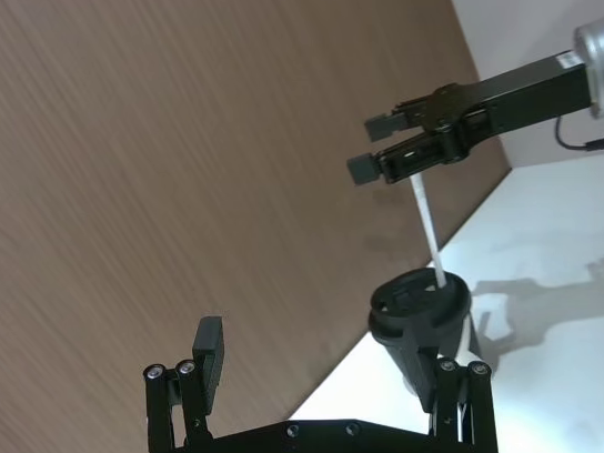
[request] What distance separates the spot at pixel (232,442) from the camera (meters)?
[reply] Roughly 0.126m
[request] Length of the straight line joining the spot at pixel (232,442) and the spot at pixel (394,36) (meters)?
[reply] Roughly 0.587m
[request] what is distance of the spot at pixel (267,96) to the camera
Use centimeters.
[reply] Roughly 46.7cm
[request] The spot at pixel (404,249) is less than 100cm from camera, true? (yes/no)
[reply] Yes
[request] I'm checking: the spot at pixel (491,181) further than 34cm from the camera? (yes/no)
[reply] Yes
